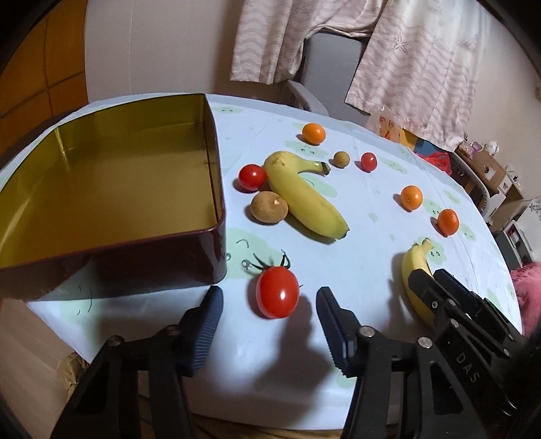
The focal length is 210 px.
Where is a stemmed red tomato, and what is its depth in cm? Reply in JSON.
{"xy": [276, 293], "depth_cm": 11.3}
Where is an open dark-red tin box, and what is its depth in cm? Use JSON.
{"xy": [135, 270], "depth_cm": 9.2}
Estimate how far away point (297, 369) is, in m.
0.105
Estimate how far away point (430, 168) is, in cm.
40.6
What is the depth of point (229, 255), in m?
0.148
